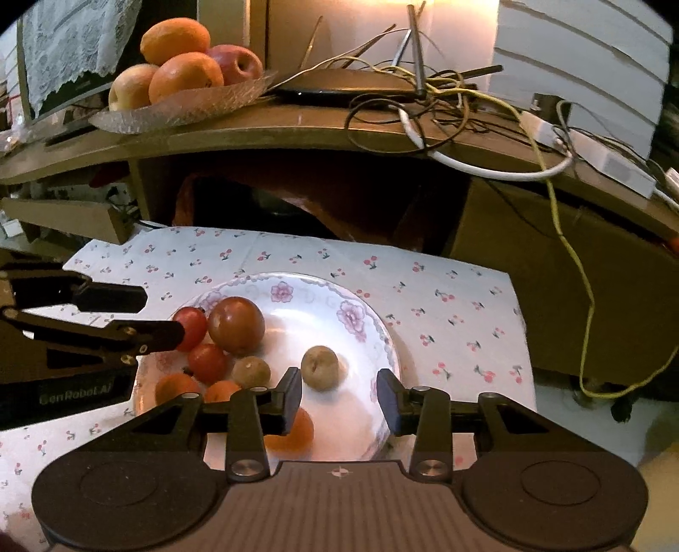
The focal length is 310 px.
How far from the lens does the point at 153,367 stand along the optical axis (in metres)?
0.197

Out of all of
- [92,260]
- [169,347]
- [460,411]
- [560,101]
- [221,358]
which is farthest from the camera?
[92,260]

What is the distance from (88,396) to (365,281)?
244 mm

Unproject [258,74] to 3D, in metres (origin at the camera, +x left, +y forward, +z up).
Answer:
(0.100, 0.300, 0.270)

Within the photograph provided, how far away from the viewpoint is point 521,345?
24.0 cm

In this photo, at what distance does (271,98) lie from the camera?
1.171ft

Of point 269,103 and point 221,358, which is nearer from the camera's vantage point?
point 221,358

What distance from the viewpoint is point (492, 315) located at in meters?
0.264

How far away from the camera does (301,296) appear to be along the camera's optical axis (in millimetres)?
251

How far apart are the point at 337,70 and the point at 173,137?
11.46 inches

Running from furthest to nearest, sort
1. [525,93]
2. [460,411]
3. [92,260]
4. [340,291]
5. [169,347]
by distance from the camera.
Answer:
[525,93]
[92,260]
[340,291]
[169,347]
[460,411]

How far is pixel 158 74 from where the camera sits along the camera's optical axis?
224 mm

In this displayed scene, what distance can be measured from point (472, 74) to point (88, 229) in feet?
2.074

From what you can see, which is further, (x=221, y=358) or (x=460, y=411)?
(x=221, y=358)

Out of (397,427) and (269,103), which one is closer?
(397,427)

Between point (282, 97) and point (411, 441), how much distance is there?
1.341 feet

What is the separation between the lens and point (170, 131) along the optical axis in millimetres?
268

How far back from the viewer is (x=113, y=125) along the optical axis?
24.3cm

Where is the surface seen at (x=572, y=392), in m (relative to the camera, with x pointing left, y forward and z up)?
(-0.470, 0.494, -0.191)

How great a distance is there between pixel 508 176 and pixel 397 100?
0.180 meters

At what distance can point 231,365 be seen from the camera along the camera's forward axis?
0.216 meters

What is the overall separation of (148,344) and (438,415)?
0.460 feet

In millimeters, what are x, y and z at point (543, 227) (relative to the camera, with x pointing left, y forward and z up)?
(-198, 257, 70)
